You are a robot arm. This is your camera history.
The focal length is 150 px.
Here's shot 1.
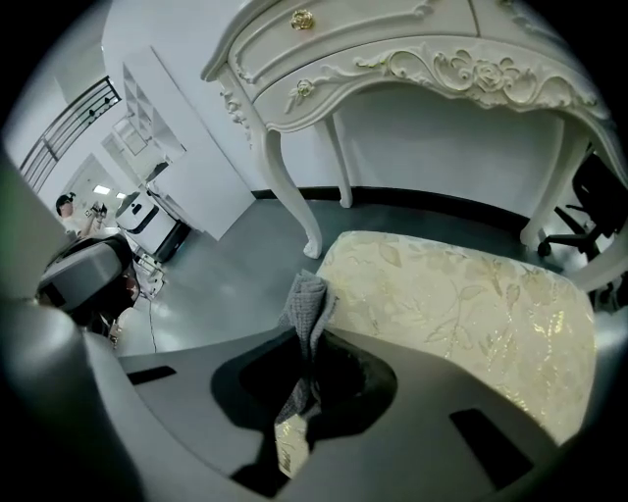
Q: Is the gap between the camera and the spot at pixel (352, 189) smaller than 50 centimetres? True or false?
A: false
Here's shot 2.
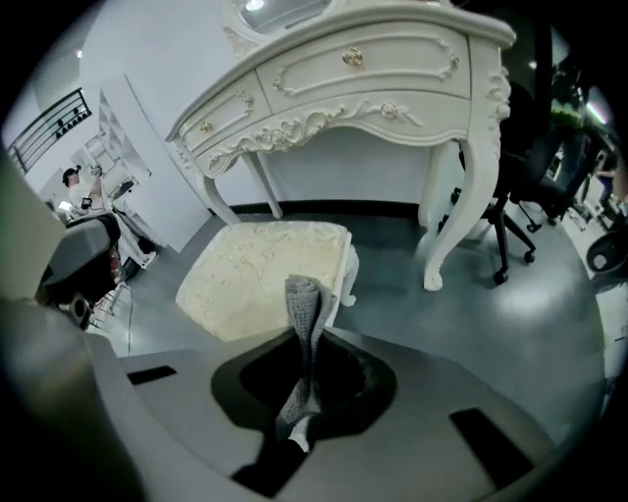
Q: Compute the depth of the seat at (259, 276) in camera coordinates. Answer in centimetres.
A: 22.7 centimetres
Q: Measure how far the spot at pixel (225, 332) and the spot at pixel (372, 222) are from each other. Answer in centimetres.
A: 85.5 centimetres
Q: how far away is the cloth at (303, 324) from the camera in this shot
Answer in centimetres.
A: 9.6 centimetres
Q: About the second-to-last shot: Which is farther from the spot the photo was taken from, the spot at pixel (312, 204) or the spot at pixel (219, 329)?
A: the spot at pixel (312, 204)
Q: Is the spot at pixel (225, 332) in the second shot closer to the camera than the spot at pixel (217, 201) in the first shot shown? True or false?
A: true
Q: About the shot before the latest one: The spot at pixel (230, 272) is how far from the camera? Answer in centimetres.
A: 95.3 centimetres
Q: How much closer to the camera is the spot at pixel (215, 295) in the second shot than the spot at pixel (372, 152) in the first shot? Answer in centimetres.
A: 33.2 centimetres
